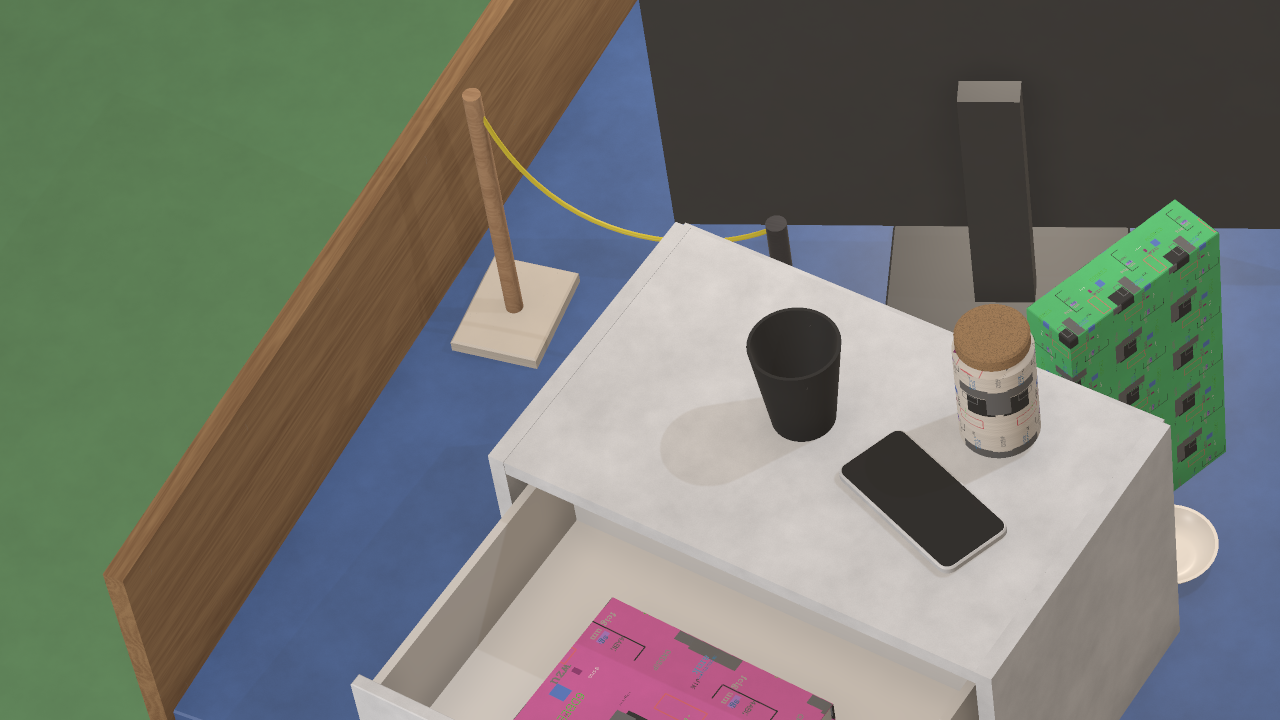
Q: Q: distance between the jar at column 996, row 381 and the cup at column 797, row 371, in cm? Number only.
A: 20
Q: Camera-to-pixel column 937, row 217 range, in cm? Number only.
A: 438
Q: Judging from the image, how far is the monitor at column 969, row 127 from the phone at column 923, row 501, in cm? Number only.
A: 45
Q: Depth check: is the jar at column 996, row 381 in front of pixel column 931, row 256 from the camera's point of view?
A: Yes
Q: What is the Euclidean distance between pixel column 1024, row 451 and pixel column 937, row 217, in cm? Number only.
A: 47
